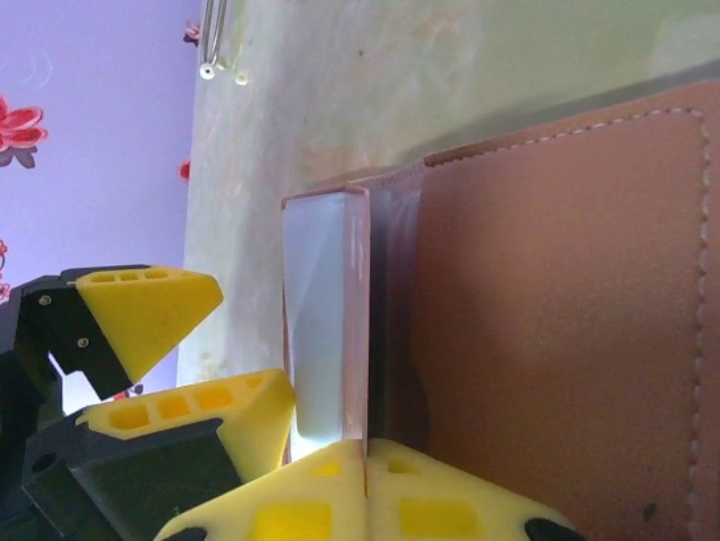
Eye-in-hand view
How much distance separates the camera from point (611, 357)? Approximately 6.9 centimeters.
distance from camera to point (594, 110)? It's about 7.3 centimeters away.
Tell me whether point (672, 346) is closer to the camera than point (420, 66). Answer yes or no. Yes
